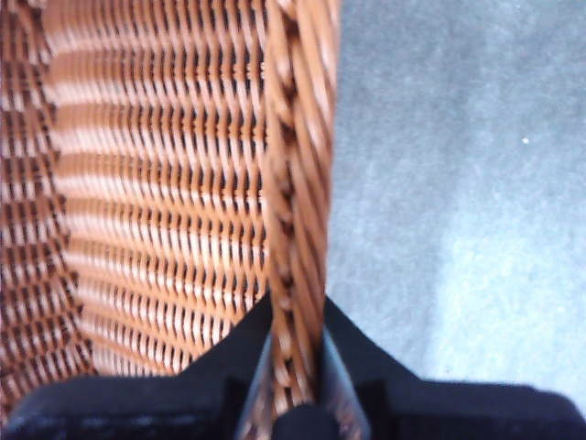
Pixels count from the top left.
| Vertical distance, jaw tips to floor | 5.2 centimeters |
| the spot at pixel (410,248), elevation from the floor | 0.0 centimeters |
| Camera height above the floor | 16.6 centimeters |
